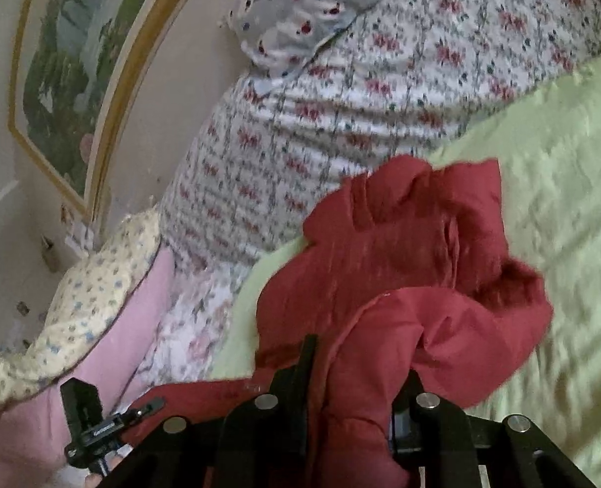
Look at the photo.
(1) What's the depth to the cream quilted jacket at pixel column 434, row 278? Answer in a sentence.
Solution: I can't tell, because I don't see any cream quilted jacket.
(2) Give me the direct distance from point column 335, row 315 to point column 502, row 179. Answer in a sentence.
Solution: That's roughly 0.302 m.
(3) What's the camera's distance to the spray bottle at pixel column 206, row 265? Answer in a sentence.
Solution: This photo doesn't show any spray bottle.
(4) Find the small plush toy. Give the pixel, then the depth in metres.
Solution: I can't spot any small plush toy.
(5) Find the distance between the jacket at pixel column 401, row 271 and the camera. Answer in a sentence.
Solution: I'd estimate 0.326 m.
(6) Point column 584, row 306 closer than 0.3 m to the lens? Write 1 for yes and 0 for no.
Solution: 1
